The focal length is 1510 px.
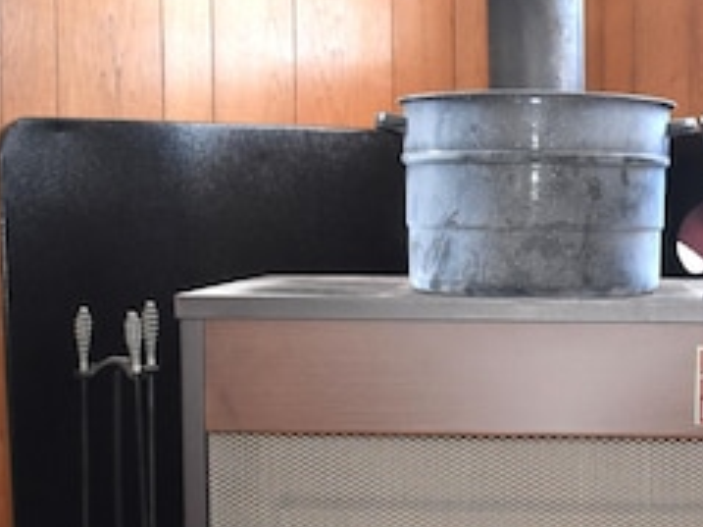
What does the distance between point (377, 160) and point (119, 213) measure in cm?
48

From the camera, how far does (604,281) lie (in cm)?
161

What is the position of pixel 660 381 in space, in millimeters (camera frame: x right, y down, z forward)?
(315, 119, 1524)

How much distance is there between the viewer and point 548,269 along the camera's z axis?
1598mm

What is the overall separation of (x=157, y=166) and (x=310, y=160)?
27 centimetres

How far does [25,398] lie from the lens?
2542 millimetres

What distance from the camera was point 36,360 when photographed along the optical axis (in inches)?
100

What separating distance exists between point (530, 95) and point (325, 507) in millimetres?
479

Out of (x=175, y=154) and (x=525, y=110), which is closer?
(x=525, y=110)

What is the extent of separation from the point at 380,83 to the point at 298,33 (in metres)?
0.18

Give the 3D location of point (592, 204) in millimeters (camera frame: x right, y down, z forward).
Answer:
(255, -64, 1600)

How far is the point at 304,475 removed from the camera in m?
1.59

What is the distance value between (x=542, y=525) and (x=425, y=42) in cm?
149

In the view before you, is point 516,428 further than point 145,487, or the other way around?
point 145,487

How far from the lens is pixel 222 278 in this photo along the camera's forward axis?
105 inches

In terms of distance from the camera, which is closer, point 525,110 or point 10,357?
point 525,110

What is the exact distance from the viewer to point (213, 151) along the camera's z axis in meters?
2.66

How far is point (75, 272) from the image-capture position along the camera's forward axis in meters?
2.56

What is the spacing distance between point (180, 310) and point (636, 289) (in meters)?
0.49

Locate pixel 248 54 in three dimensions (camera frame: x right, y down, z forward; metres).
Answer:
(-0.17, -0.36, 2.71)

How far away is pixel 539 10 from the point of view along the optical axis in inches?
75.1
